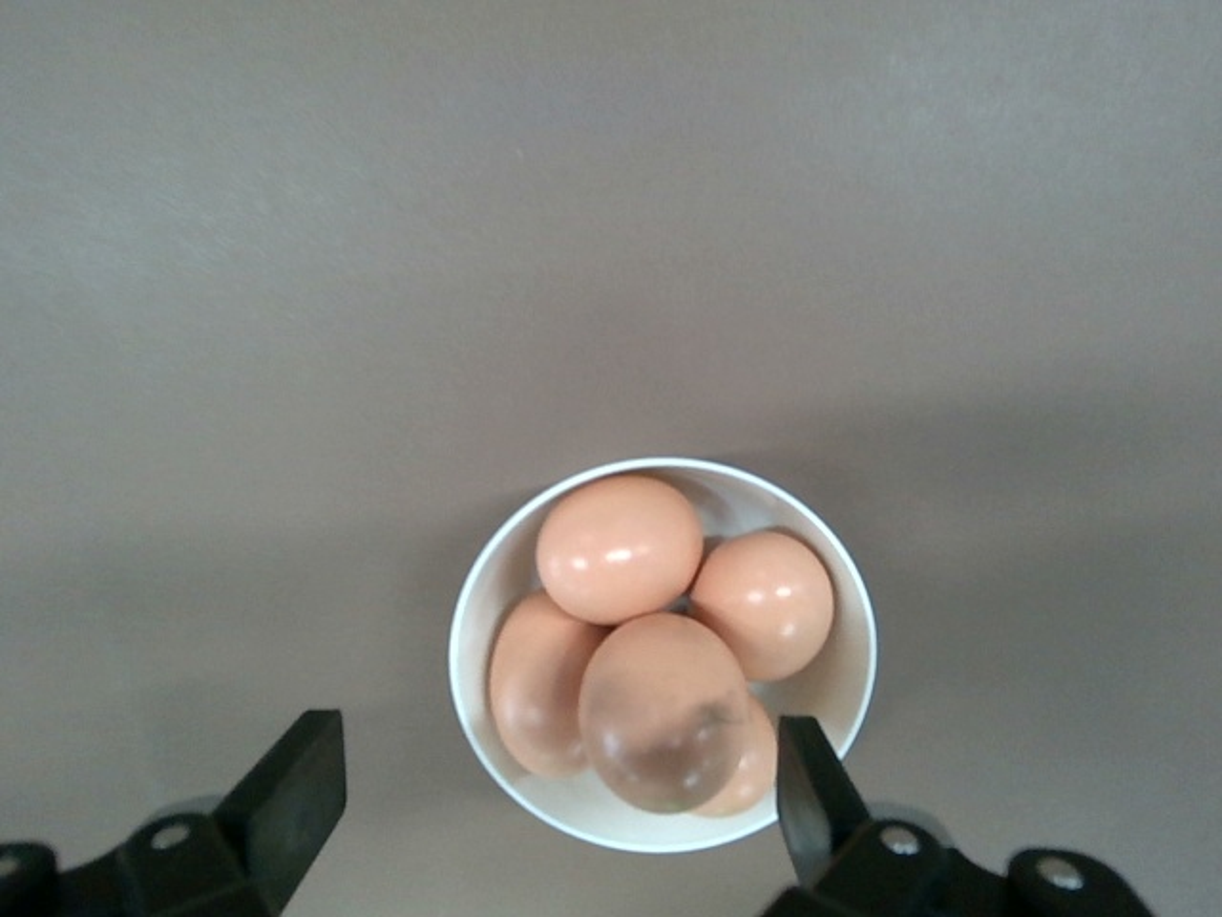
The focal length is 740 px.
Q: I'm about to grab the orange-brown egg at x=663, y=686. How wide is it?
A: 4.1 centimetres
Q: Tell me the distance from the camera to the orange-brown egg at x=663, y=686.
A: 17.6 centimetres
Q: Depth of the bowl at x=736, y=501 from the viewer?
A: 22.9 centimetres
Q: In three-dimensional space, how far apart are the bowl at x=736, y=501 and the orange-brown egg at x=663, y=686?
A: 7.2 centimetres
